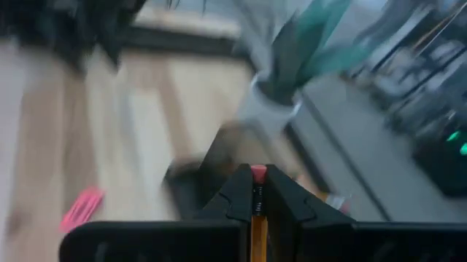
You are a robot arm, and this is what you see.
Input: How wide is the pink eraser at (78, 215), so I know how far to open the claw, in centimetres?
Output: A gripper closing on the pink eraser at (78, 215) needs an opening of about 2.1 cm.
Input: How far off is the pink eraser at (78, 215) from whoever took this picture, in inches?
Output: The pink eraser at (78, 215) is at a depth of 9.6 in.
